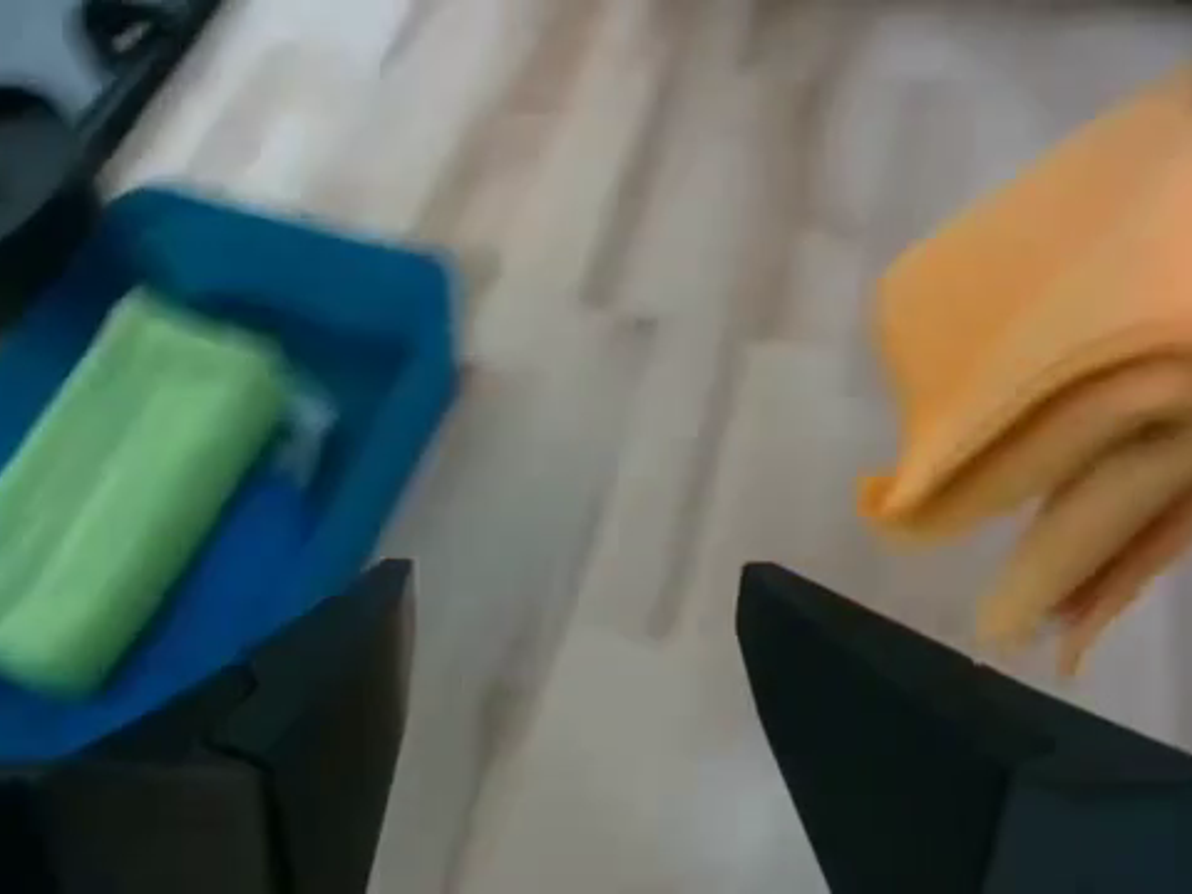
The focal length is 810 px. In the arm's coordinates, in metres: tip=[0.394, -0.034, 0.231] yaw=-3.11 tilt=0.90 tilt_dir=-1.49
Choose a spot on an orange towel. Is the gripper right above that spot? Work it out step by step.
Orange towel: pixel (1096, 396)
Where the gripper would land: (576, 818)
Error right in the picture ≈ 0.083 m
Error up in the picture ≈ 0.032 m
Picture right, in the arm's axes = (cos(yaw), sin(yaw)) = (cos(-3.11), sin(-3.11)) = (-1.000, -0.032)
Picture up, in the arm's axes = (-sin(yaw), cos(yaw)) = (0.032, -1.000)
Move = error right × picture right + error up × picture up = 0.083 × (-1.000, -0.032) + 0.032 × (0.032, -1.000) = (-0.082, -0.035) m
Target = tip + move = (0.394, -0.034) + (-0.082, -0.035) = (0.312, -0.069) m
Distance to move = √((-0.082)² + (-0.035)²) = 0.089 m
Lined up (within 0.02 m)? 0.089 ≥ 0.02, so no
